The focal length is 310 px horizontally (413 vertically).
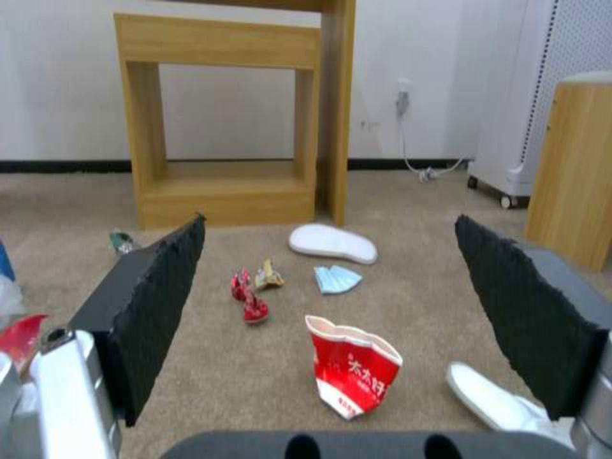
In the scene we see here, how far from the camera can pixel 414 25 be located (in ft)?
5.32

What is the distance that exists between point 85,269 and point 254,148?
963 millimetres

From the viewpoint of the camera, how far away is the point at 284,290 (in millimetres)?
768

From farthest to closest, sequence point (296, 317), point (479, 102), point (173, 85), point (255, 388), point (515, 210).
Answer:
point (479, 102)
point (173, 85)
point (515, 210)
point (296, 317)
point (255, 388)

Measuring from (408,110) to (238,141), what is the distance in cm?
96.1

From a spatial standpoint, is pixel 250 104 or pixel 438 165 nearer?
pixel 250 104

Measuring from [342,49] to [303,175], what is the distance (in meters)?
0.36

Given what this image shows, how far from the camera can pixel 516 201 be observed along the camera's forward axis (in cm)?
131.1

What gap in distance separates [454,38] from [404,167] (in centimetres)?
58.3

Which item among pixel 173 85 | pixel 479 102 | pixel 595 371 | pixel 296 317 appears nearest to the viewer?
pixel 595 371

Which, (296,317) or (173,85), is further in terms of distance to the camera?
(173,85)

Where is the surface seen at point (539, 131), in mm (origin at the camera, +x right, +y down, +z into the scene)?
(951, -298, 1231)

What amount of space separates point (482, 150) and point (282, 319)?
126.8cm

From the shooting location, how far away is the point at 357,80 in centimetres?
165.7

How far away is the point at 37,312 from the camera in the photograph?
2.174 feet

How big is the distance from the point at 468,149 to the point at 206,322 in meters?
1.77

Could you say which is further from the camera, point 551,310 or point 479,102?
point 479,102

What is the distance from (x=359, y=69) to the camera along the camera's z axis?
5.422ft

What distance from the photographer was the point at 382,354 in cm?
46.3

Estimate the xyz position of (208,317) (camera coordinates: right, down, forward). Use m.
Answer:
(-0.217, 0.147, 0.676)

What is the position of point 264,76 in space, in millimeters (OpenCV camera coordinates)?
(-216, -585, 1561)

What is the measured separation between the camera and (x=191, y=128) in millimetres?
1550

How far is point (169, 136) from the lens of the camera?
60.75 inches
